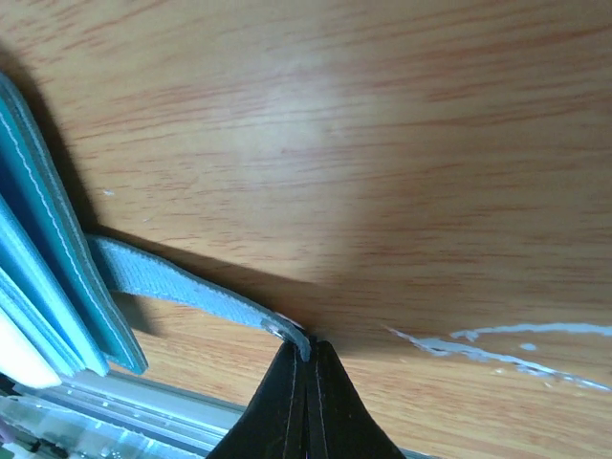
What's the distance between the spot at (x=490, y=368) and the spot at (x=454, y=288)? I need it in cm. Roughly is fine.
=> 3 centimeters
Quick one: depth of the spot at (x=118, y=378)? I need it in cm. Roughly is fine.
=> 23 centimeters
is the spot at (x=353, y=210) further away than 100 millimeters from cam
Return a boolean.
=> false
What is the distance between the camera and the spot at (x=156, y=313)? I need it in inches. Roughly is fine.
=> 5 inches
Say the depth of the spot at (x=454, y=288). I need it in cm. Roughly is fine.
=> 7 centimeters
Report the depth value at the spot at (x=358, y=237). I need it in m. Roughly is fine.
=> 0.06 meters
